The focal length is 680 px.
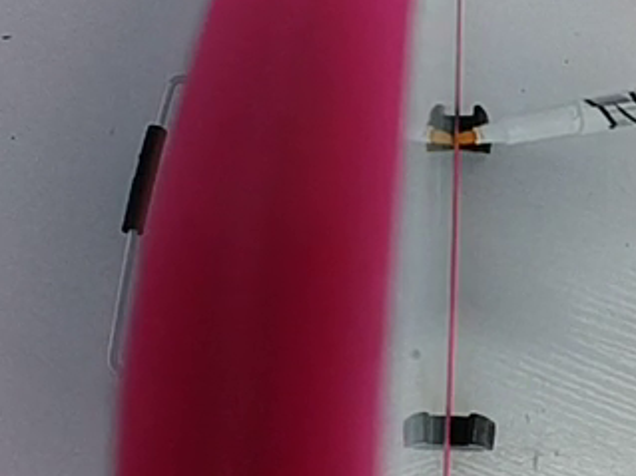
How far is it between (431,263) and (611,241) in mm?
102

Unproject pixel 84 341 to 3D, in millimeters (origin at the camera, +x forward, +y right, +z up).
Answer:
(300, -108, -48)

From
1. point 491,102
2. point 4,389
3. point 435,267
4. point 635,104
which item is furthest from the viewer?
point 491,102

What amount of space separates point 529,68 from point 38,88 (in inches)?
11.21

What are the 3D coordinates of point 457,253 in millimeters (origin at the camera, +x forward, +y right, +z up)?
(330, 69, -8)

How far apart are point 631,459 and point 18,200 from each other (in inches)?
12.94

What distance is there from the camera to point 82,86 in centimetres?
35.4

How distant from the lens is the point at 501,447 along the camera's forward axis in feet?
0.961

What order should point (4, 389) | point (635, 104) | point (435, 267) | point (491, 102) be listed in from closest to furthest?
point (635, 104), point (4, 389), point (435, 267), point (491, 102)

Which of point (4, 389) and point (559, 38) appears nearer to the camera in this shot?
point (4, 389)

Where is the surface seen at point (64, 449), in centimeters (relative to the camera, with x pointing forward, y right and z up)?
(28.0, -11.4, -9.3)

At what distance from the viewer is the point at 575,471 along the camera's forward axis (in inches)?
11.39

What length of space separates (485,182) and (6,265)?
9.76 inches

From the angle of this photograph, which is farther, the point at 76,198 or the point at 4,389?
the point at 76,198

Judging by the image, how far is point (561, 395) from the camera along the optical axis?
0.996ft

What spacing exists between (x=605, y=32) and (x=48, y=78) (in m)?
0.345

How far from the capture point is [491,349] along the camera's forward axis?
0.312m

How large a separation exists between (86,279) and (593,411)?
9.84 inches

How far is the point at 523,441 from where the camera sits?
0.294 m

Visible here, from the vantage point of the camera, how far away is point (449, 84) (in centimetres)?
37.2

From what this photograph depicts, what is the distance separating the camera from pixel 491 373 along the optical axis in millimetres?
307

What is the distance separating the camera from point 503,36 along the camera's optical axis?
0.391 m

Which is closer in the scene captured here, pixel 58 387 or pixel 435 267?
pixel 58 387
